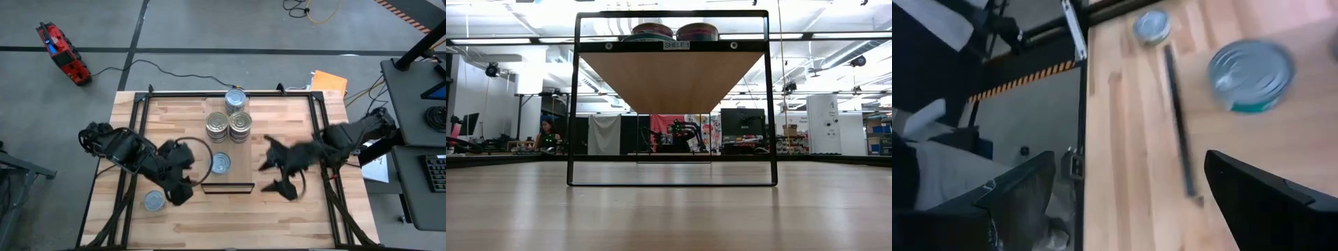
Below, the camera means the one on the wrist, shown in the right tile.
**Under 4 inches from my fingertips to the pale blue-topped tin near 1251,73?**
no

